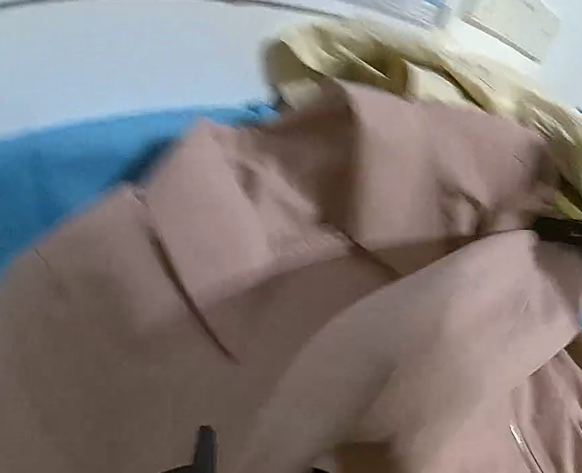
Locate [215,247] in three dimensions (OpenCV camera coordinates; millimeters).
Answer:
(-39, 5, 213)

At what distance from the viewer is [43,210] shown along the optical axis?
24.8 centimetres

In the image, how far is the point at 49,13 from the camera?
7.65 inches

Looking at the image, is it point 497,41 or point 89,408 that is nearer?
point 89,408

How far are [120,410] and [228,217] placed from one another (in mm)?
119

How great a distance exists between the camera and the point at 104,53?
0.236 metres

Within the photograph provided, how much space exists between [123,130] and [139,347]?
17.1 centimetres

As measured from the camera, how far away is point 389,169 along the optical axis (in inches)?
10.09

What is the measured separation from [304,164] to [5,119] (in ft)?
0.645

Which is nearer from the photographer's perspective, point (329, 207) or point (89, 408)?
point (89, 408)

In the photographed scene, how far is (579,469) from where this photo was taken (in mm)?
196

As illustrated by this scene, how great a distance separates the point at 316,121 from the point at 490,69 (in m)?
0.168

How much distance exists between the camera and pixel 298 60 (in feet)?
1.045

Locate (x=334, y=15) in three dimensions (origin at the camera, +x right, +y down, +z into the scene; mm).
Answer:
(40, -185, 313)

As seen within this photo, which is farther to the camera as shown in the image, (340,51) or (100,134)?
(340,51)

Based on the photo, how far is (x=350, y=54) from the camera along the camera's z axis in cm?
31.0

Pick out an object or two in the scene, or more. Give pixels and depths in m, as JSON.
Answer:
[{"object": "dusty-pink jacket", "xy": [115, 354], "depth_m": 0.154}]

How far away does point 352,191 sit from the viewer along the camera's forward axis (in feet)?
0.849
